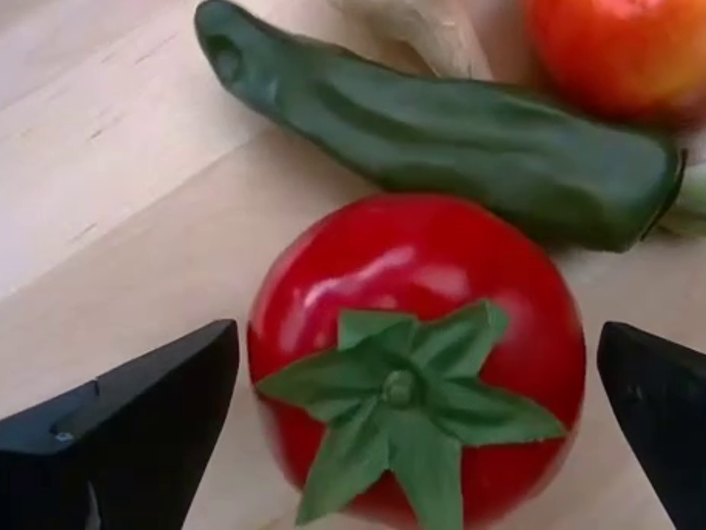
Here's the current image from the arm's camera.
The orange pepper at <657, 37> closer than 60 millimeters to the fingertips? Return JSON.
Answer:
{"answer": false}
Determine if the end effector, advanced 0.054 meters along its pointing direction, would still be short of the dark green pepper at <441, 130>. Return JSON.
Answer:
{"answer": false}
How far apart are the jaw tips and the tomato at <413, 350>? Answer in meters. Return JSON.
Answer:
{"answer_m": 0.03}
